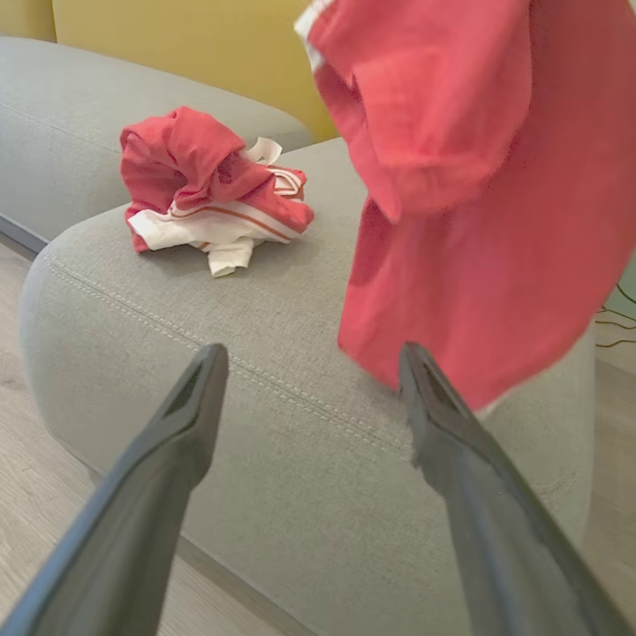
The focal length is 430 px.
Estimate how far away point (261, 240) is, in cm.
40.5
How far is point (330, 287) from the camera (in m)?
0.383
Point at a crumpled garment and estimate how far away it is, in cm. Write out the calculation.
Position in the image: (208, 190)
Opposite edges: (121, 166), (307, 226)
Span in pixels = sqrt((307 - 121)^2 + (226 - 166)^2) = 195 px
Physical span: about 16.7 cm
Depth = focal length * physical span / span in pixels = 430 * 16.7 / 195 = 36.8 cm
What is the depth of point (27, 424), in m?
0.629
